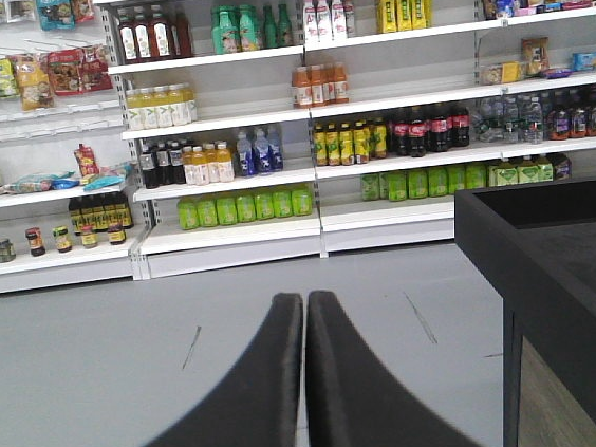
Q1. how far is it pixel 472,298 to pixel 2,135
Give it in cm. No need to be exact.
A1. 239 centimeters

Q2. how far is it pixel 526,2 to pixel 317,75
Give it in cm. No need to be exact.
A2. 106 centimeters

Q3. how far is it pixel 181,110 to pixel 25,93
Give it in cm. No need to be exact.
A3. 83 centimeters

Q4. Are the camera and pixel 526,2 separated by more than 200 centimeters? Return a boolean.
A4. true

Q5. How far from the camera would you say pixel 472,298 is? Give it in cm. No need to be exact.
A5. 203 centimeters

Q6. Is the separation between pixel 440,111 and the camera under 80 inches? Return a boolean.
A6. false

